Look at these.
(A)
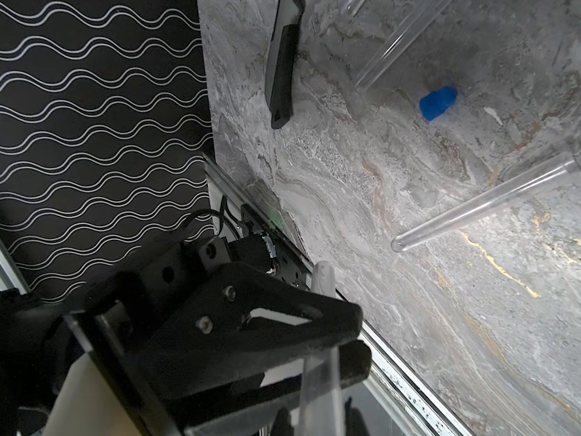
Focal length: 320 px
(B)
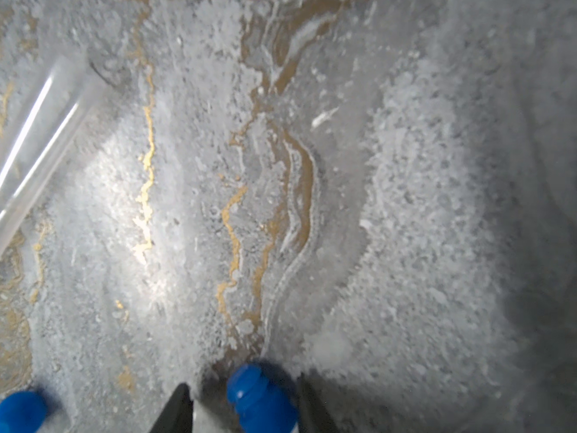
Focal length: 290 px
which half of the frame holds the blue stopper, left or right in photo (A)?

right

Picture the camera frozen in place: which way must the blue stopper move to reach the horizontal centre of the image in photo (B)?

right

